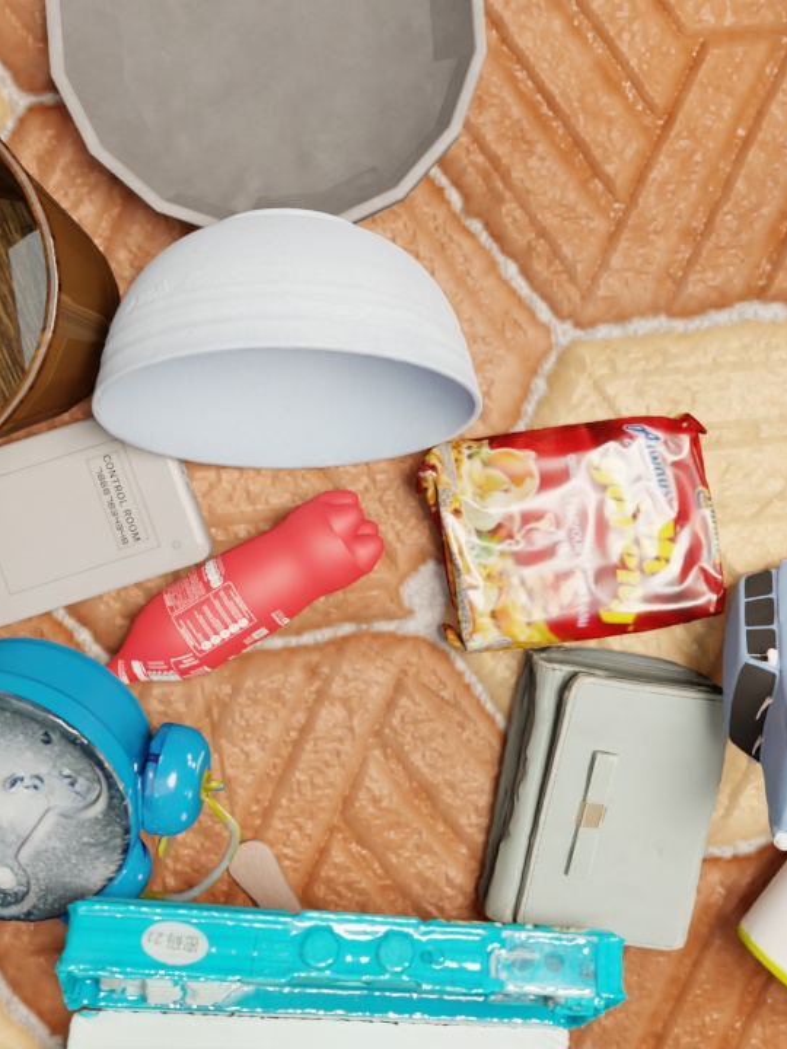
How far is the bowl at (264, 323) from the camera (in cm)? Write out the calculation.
Endpoints: (92, 394), (480, 392)
True size ≈ 15.6 cm
Apparent size = √((480 − 92)² + (394 − 392)²) = 388 px
Focal length ≈ 1340 px
Depth = focal length × true size / apparent size = 1340 × 15.6 / 388 = 53.9 cm
